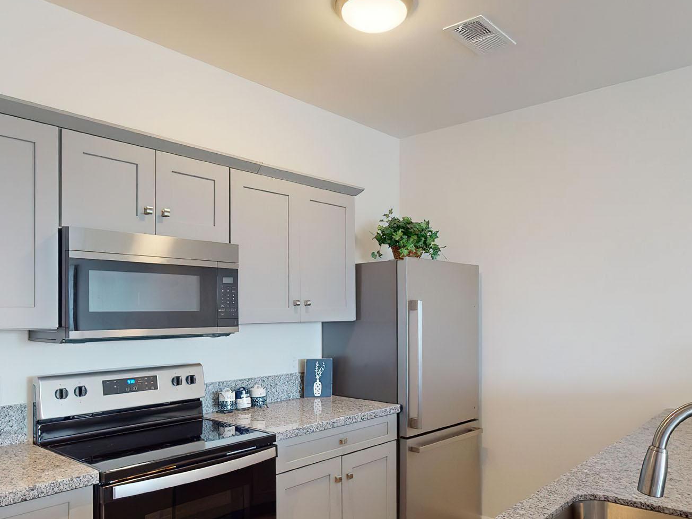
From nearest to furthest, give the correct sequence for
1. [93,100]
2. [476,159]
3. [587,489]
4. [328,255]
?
[587,489], [93,100], [328,255], [476,159]

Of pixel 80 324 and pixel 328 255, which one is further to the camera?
pixel 328 255

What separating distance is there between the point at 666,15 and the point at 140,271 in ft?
7.92

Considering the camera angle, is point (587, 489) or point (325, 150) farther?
point (325, 150)

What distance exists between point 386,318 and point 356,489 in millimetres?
919

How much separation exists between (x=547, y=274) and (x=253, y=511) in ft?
6.99

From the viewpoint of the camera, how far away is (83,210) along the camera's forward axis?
2170mm

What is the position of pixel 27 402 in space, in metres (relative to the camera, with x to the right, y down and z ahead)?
(-1.25, 0.57, 2.22)

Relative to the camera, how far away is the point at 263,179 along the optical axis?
2812 millimetres

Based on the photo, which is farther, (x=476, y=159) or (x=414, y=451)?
(x=476, y=159)

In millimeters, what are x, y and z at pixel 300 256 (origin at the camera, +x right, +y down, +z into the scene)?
(-234, -3, 2961)

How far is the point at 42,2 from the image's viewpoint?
2426 millimetres

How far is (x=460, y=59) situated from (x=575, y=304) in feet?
4.88

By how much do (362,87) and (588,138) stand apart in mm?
1306

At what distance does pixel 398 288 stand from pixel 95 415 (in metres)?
1.60

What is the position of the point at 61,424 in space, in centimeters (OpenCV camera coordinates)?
(-113, 66, 223)

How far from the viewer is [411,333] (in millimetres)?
3020

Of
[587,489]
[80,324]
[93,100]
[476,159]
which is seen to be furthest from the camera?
[476,159]

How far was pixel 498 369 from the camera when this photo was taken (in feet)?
11.3

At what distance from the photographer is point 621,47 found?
8.88ft

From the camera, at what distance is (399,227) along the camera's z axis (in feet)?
11.1

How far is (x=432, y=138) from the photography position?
3.94 m

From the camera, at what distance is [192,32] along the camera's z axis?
265 cm
